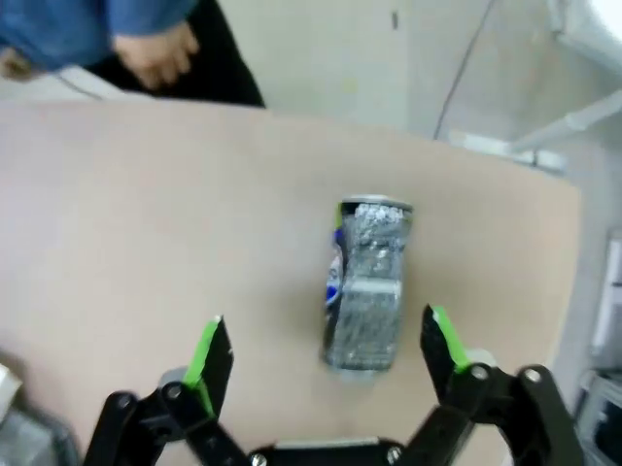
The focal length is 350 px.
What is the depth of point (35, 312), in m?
0.28
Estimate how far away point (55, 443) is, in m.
0.26
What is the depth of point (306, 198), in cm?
25.9
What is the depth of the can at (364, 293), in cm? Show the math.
Real span ≈ 10.7 cm
Opposite edges: (356, 370), (375, 195)
Span in pixels = √((375 - 356)² + (370 - 195)²) = 176 px
Distance from the camera = focal length · real span / span in pixels = 350 · 10.7 / 176 = 21.3 cm
